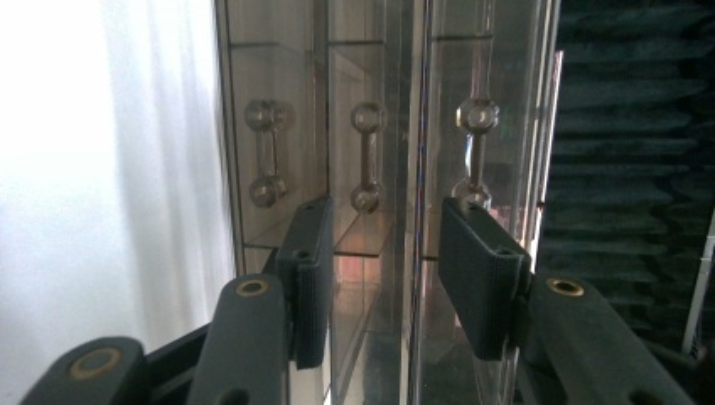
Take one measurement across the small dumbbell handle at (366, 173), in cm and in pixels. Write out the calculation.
Actual size ≈ 3.5 cm
Edge pixels: (366, 102), (366, 213)
Size in the image = 213 - 102 = 111 px
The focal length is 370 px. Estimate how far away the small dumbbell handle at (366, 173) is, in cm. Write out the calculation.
Depth = focal length * actual size / size in the image = 370 * 3.5 / 111 = 11.7 cm
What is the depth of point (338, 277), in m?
0.118
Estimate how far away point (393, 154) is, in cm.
11.9
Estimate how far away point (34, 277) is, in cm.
6.9
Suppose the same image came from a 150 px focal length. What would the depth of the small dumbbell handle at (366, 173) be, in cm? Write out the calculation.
Depth = focal length * actual size / size in the image = 150 * 3.5 / 111 = 4.7 cm
